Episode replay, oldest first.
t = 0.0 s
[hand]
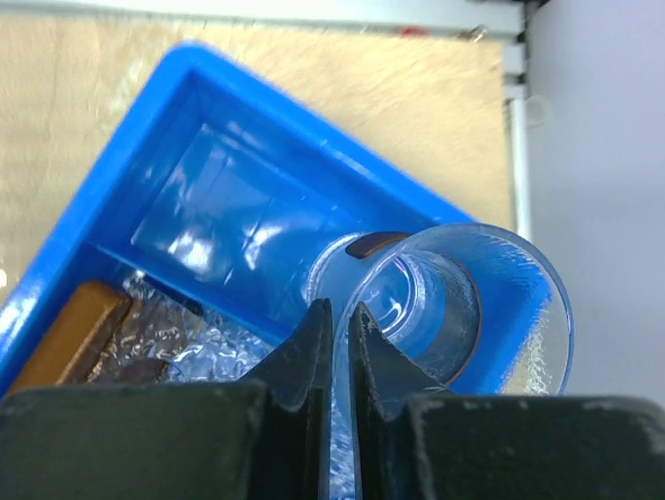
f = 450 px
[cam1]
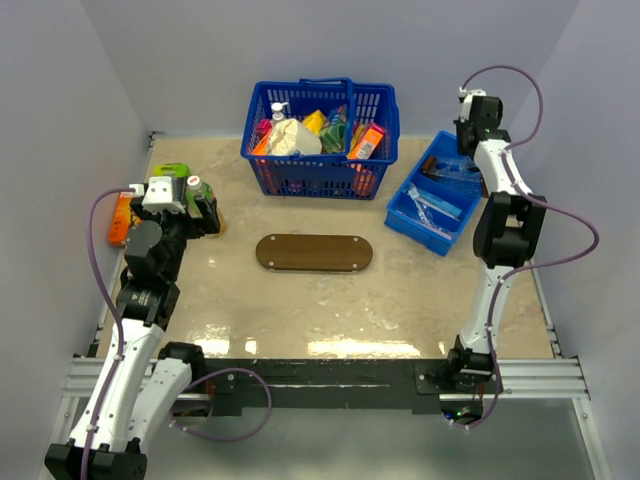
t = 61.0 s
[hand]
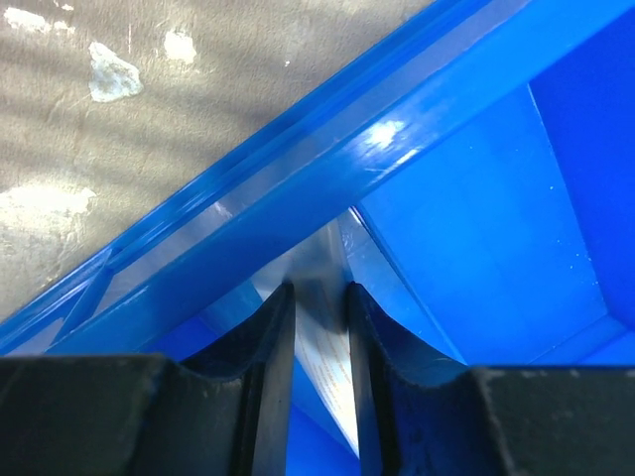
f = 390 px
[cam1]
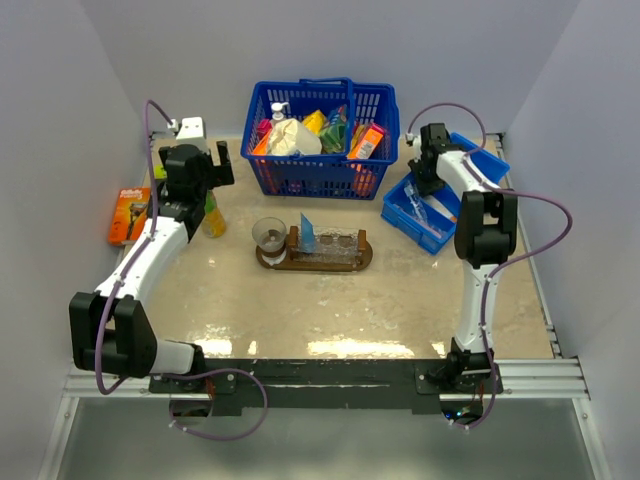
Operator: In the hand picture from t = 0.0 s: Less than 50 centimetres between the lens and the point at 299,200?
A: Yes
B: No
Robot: A: Yes
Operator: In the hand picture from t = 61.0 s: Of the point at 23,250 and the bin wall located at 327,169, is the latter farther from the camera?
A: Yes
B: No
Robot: B: No
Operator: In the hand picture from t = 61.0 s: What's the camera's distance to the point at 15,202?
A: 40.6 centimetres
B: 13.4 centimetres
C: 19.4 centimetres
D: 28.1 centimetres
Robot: B: 13.4 centimetres
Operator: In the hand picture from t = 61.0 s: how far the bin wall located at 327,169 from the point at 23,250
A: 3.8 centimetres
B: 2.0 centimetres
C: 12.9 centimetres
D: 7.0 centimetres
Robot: C: 12.9 centimetres
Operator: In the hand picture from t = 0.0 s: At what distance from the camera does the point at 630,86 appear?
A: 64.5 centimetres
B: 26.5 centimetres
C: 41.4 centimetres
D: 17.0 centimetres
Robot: B: 26.5 centimetres
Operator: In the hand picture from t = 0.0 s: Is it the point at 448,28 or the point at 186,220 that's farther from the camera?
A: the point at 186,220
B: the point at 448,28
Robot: B: the point at 448,28
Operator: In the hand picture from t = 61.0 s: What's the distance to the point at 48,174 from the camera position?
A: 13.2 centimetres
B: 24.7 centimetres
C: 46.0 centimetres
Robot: A: 13.2 centimetres
